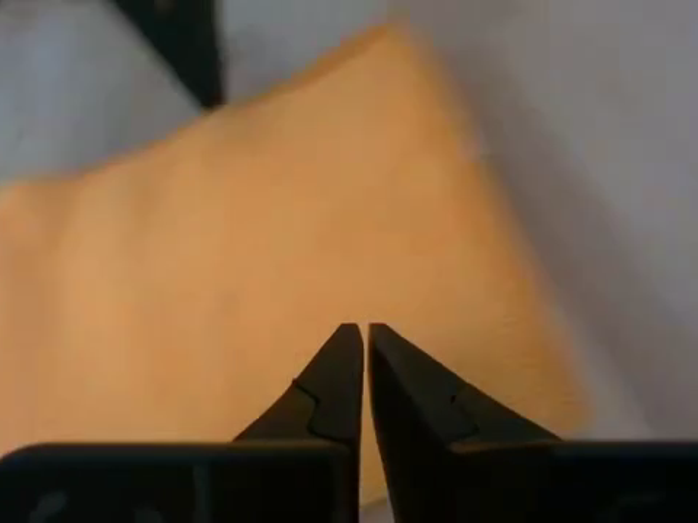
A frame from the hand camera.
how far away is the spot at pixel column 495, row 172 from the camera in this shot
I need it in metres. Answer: 0.155 metres.
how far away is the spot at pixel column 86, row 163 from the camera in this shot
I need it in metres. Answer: 0.217 metres.
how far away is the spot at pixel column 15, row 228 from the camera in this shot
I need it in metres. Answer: 0.201 metres.
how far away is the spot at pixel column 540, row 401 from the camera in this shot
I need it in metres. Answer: 0.122 metres.
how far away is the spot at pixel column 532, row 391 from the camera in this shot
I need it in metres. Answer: 0.123 metres.
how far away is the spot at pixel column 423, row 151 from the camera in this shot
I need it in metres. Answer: 0.160 metres.
